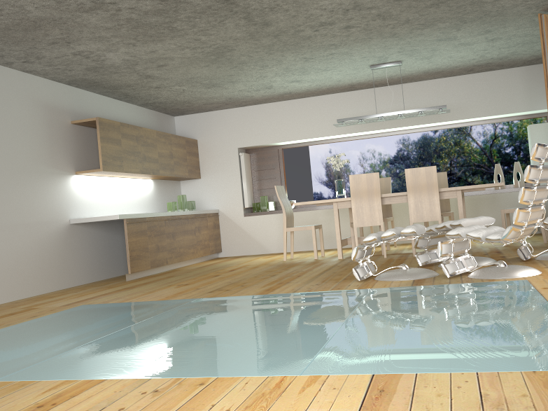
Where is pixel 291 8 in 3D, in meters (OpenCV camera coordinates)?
(0.16, -1.76, 5.52)

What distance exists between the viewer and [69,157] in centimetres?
751

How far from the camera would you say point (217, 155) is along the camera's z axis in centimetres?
1038

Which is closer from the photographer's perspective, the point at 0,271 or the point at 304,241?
the point at 0,271

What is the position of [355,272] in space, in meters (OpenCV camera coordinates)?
(0.69, 0.56, 5.21)

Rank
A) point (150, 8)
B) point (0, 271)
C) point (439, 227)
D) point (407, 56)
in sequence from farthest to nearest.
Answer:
point (407, 56)
point (0, 271)
point (439, 227)
point (150, 8)

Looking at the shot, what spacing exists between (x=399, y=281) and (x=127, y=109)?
5453 mm

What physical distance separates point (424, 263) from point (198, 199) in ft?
17.5

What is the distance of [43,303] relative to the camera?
5851 millimetres

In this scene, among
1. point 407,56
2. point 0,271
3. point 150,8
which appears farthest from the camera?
point 407,56

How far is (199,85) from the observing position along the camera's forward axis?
834cm

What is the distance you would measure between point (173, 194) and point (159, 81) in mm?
2754

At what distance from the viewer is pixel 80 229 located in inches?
299

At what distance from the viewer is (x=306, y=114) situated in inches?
392

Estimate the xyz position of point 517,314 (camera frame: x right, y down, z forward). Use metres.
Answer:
(1.27, 0.57, 3.23)

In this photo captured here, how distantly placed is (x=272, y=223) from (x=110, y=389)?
7.68 m

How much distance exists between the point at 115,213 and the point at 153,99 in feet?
5.81

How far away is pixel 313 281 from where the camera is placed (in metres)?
5.63

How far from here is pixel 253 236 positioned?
10224 millimetres

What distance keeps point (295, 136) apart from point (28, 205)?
4610 mm

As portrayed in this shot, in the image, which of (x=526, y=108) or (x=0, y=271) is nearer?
(x=0, y=271)

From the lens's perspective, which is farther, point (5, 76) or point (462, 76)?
point (462, 76)

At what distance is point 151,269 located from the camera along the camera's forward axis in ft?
26.4
